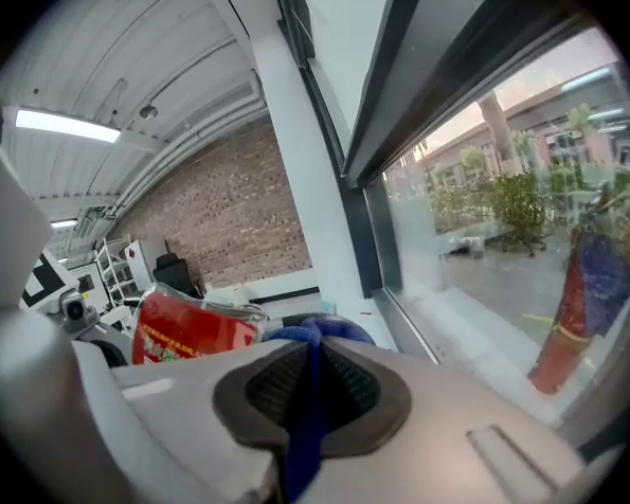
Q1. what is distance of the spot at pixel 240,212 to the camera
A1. 2.02 m or so.

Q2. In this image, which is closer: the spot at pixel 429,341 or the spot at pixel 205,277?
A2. It's the spot at pixel 429,341.

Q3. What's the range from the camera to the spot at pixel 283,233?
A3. Somewhere near 2.03 m.

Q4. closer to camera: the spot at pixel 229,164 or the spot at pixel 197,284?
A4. the spot at pixel 229,164

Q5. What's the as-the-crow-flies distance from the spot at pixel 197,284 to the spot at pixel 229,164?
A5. Roughly 1.90 m in a straight line.

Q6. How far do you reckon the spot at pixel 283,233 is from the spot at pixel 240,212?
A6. It comes to 0.66 m.

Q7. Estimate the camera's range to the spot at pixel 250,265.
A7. Its depth is about 2.15 m.

